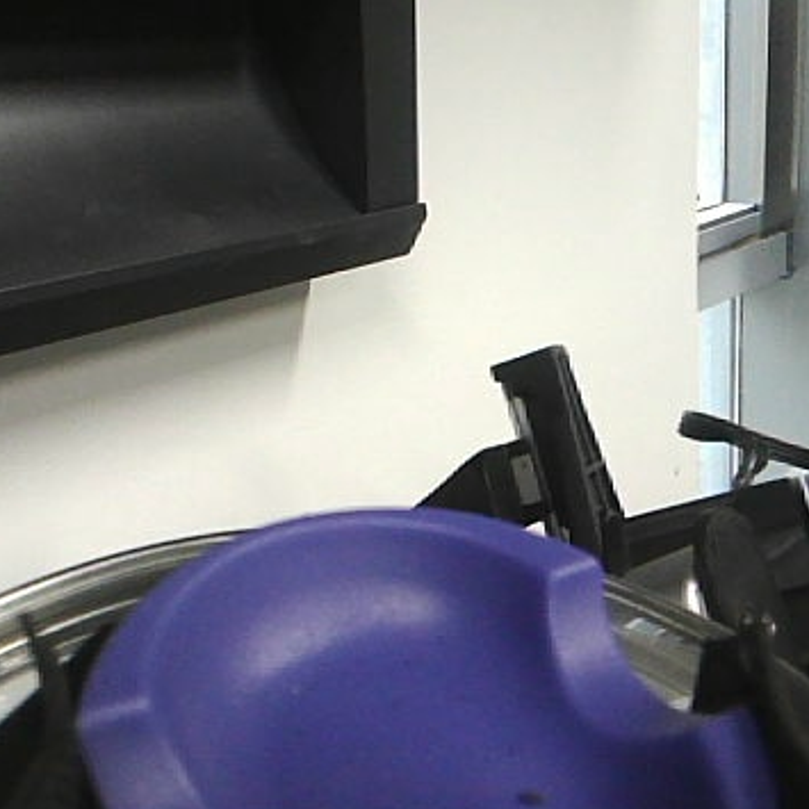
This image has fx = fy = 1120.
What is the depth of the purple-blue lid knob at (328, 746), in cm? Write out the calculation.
Physical size ≈ 5.3 cm
Edge pixels: (85, 746), (760, 746)
Apparent size = 760 − 85 = 675 px
Depth = focal length × physical size ÷ apparent size = 1120 × 5.3 ÷ 675 = 8.8 cm
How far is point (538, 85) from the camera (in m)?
0.661
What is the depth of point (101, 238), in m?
0.408
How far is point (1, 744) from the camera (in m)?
0.089
